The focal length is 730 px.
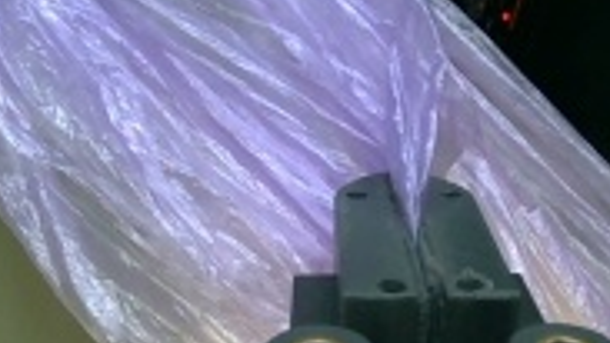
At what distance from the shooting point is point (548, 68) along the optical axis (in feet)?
6.674

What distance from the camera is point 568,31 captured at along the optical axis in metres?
1.934

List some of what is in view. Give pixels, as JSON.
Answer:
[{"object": "bag", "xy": [181, 61]}]

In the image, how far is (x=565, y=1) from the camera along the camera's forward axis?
1946 millimetres

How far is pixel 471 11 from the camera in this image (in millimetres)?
2035

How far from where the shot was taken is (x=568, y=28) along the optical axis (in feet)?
6.344
